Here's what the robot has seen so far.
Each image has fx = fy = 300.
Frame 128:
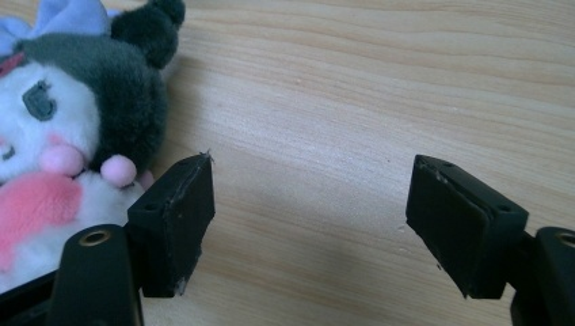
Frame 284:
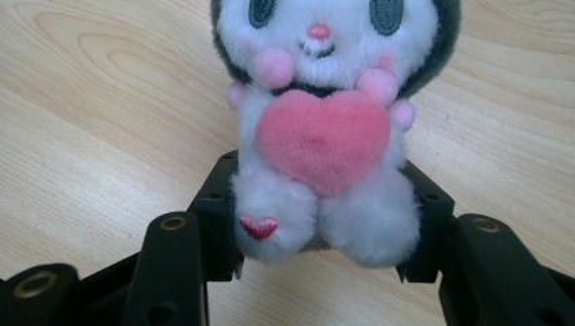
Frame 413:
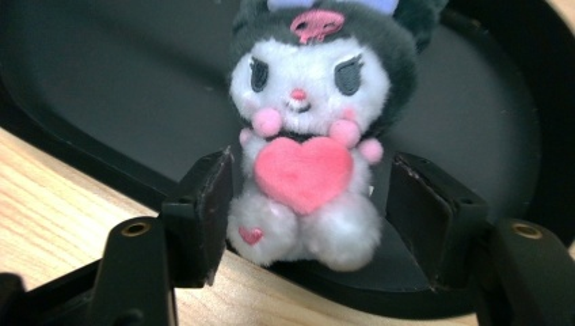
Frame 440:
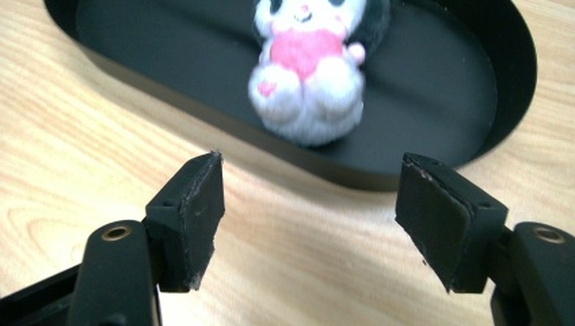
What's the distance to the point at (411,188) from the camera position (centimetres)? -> 9.1 centimeters.
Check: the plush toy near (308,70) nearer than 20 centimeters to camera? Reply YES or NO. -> YES.
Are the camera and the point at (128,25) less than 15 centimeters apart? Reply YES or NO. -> NO.
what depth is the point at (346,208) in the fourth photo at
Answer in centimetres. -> 15.5 centimeters.
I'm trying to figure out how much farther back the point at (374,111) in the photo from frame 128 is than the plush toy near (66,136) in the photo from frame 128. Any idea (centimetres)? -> 6.5 centimeters.
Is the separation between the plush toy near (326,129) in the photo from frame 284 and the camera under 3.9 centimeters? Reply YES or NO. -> NO.
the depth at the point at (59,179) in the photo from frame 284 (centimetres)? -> 16.6 centimeters.
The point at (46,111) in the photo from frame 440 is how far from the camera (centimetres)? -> 18.0 centimeters.
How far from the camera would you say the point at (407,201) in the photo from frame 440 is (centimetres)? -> 9.3 centimeters.
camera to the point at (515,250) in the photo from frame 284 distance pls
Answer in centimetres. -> 6.0 centimeters.
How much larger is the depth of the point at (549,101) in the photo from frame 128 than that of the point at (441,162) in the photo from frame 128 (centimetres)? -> 6.9 centimeters.
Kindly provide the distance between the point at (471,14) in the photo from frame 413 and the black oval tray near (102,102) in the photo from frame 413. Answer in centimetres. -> 19.4 centimeters.
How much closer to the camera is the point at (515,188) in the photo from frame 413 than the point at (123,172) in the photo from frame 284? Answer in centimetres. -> 2.7 centimeters.
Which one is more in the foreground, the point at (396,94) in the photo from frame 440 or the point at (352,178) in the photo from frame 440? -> The point at (352,178) in the photo from frame 440.
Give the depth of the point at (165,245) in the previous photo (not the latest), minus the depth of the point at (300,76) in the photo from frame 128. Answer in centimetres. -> -9.2 centimeters.
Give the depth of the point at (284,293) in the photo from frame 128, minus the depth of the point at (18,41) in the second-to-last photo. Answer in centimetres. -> -3.6 centimeters.
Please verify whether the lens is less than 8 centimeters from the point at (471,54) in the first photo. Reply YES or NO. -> NO.
